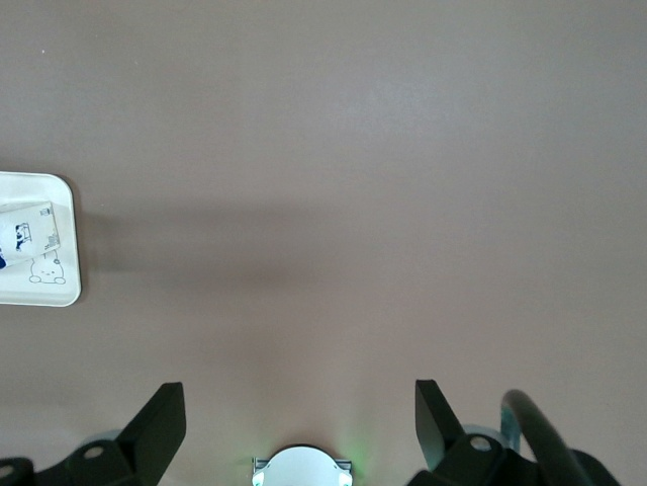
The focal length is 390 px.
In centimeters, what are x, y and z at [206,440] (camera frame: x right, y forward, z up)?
(-22.2, 72.2, -36.5)

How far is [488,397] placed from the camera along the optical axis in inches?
27.32

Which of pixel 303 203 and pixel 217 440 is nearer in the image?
pixel 303 203

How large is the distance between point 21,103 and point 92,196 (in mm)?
165

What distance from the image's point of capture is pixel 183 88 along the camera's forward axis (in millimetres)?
575

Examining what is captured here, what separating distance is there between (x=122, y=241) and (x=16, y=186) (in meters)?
0.177

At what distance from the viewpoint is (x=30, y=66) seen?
570 mm

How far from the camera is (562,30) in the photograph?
1.811 feet

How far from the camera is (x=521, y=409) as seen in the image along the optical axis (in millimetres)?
142

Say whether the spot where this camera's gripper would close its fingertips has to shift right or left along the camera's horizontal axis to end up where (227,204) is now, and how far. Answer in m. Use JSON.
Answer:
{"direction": "left", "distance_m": 0.144}

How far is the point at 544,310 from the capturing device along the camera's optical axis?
0.654 m

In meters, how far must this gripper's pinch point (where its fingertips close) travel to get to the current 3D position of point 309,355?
0.531

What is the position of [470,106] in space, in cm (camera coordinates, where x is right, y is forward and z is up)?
(21.4, 57.8, 20.4)

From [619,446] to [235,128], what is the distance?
0.880m

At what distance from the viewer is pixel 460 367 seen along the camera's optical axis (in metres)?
0.680

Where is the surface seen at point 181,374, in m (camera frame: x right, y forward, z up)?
(-0.256, 0.689, -0.229)

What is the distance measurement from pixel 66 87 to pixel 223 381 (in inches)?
20.89

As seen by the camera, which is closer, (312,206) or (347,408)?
(312,206)

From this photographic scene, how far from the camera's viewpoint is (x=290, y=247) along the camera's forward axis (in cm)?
63.1

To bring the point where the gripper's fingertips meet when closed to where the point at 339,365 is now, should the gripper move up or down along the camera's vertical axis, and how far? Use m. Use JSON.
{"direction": "down", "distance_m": 0.150}

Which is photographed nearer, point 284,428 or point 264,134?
point 264,134

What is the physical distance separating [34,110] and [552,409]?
3.249 feet

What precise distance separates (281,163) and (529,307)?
47.2 centimetres

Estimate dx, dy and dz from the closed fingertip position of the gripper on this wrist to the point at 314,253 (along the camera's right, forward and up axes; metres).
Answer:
(-0.007, 0.470, 0.045)

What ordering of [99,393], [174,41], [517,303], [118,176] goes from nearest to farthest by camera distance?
[174,41]
[118,176]
[517,303]
[99,393]

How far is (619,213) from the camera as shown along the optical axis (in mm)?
613

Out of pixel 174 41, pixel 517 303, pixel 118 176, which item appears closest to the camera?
pixel 174 41
